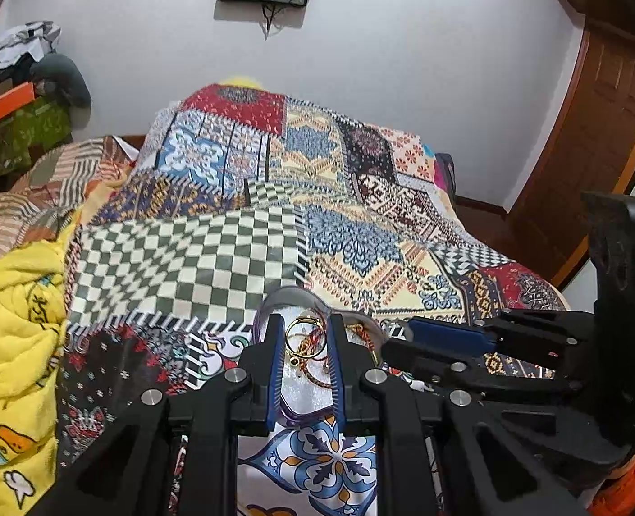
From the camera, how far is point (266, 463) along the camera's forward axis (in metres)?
0.138

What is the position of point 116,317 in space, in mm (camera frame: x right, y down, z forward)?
(-159, 48, 174)

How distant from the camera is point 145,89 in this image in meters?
0.974

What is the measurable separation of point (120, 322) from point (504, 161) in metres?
2.199

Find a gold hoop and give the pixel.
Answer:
(302, 335)

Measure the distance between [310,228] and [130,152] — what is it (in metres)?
0.707

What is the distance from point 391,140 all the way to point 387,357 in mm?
694

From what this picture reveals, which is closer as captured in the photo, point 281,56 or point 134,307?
point 134,307

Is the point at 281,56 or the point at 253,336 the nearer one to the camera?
the point at 253,336

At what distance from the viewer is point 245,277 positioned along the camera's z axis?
0.739ft

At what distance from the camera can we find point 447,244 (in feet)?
1.560

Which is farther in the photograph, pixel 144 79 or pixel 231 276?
pixel 144 79

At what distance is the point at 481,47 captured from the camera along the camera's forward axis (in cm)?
99.9

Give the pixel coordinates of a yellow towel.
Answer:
[13,324]

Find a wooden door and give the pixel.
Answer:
(599, 143)

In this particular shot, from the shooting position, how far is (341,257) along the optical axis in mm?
261

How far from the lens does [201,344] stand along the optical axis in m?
0.184

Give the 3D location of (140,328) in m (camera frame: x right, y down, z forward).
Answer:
(-0.129, 0.053, 0.169)

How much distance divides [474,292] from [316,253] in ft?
0.613

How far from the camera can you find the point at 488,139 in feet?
4.746
